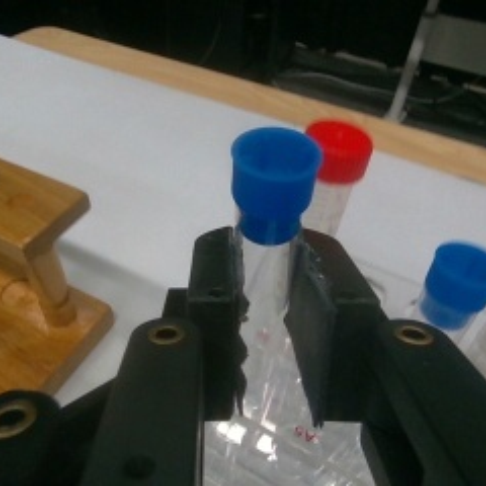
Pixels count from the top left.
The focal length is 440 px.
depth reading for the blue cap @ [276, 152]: 68 mm
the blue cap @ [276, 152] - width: 12 mm
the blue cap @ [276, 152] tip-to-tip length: 19 mm
